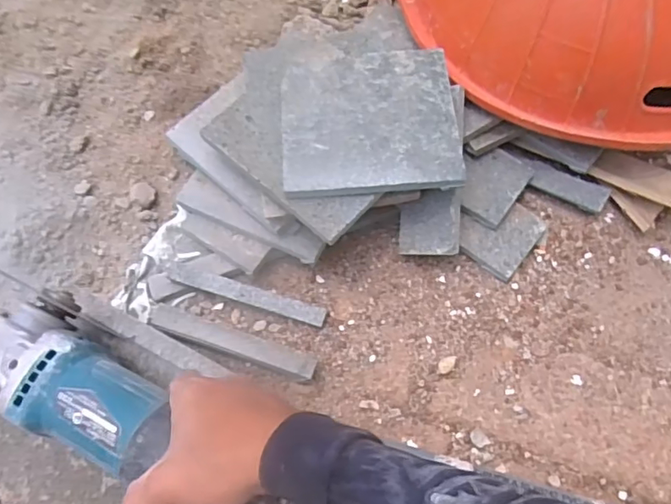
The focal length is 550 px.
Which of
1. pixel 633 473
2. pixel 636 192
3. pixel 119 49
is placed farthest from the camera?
pixel 119 49

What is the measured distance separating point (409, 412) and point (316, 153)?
23.8 cm

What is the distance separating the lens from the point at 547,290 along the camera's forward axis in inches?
19.79

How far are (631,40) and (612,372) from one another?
28.0 cm

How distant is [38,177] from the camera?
0.53 meters

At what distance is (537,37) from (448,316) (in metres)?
0.25

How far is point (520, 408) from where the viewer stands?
1.532ft

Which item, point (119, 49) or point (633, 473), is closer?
point (633, 473)

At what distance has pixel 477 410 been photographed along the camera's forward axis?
472 millimetres

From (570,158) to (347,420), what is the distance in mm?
317

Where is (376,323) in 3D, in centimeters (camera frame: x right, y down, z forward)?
(3.8, 6.6, 50.7)

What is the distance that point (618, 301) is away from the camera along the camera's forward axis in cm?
49.9

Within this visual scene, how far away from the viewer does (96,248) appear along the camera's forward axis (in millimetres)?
525

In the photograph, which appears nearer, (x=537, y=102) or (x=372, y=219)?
(x=537, y=102)

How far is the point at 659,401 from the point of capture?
0.46 meters

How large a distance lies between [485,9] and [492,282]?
0.24 m

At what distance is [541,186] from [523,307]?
0.12 m

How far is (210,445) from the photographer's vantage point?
0.29m

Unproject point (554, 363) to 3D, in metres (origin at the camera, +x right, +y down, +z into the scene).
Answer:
(0.196, 0.100, 0.481)

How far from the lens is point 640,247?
1.682 feet

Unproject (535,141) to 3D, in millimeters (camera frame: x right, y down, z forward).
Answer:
(192, -107, 519)

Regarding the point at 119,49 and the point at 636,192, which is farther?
the point at 119,49

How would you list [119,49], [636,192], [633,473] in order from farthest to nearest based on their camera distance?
[119,49]
[636,192]
[633,473]
